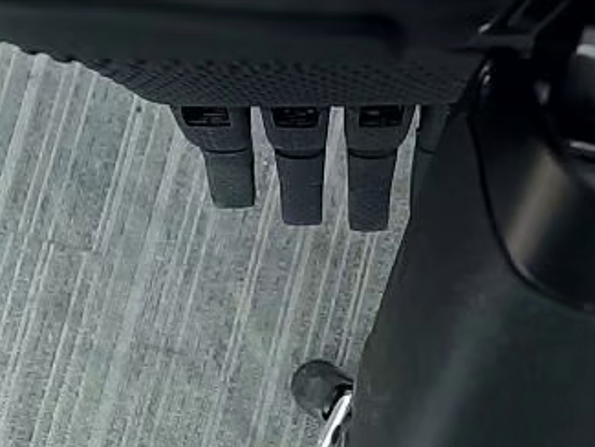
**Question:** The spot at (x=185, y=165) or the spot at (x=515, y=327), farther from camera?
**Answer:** spot at (x=185, y=165)

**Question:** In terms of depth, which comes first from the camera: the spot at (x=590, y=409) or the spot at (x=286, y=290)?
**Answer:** spot at (x=590, y=409)

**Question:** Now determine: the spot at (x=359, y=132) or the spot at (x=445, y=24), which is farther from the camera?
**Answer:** spot at (x=359, y=132)

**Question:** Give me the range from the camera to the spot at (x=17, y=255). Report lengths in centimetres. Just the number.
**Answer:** 61.7

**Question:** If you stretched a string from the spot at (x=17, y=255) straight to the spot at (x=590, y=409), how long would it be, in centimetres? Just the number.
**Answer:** 64.4

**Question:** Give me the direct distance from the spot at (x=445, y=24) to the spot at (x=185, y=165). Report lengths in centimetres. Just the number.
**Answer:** 57.2

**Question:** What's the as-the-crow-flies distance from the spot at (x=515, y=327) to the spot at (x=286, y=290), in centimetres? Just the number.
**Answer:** 55.0

